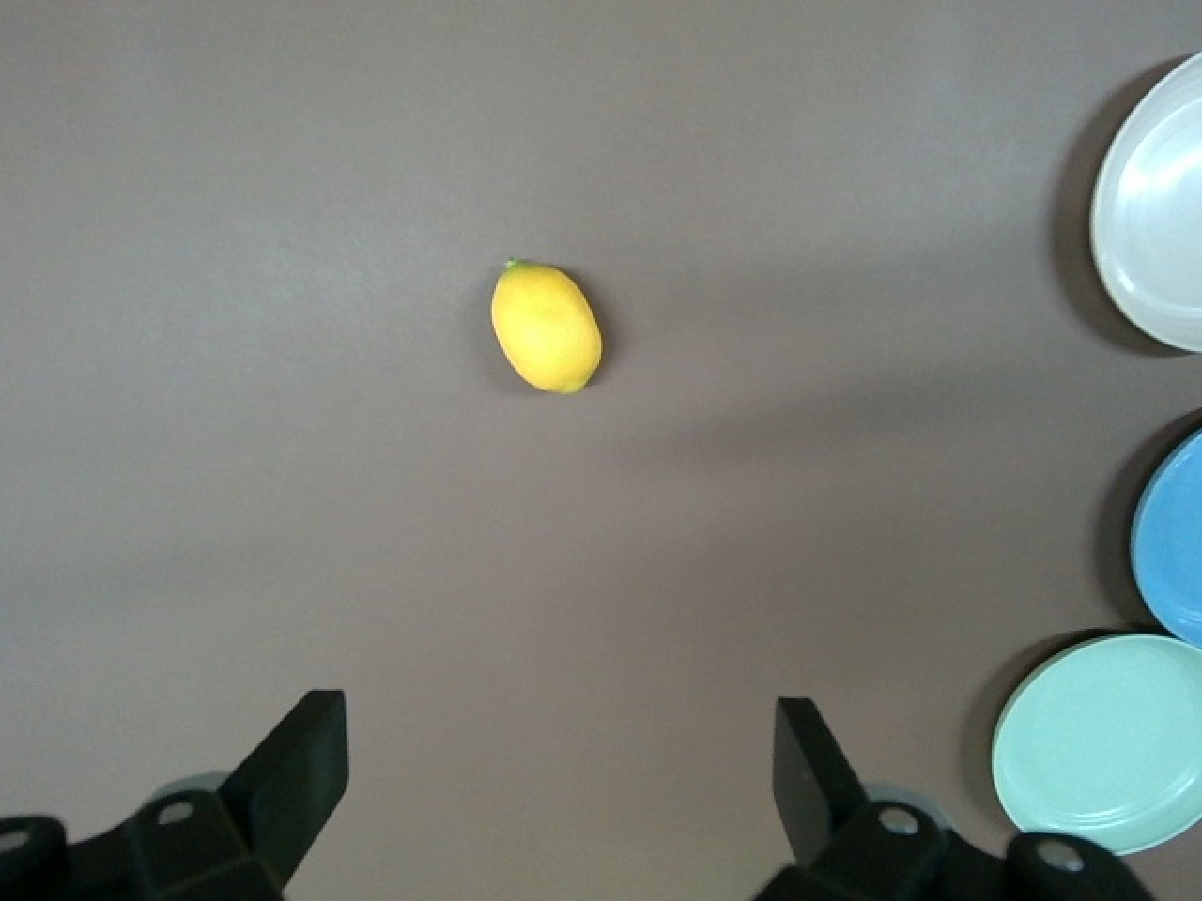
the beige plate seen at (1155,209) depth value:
48.7 cm
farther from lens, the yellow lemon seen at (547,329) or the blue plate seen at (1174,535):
the blue plate
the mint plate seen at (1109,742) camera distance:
58.3 cm
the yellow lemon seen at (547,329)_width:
6.2 cm
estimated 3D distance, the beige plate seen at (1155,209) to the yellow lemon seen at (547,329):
41.8 cm
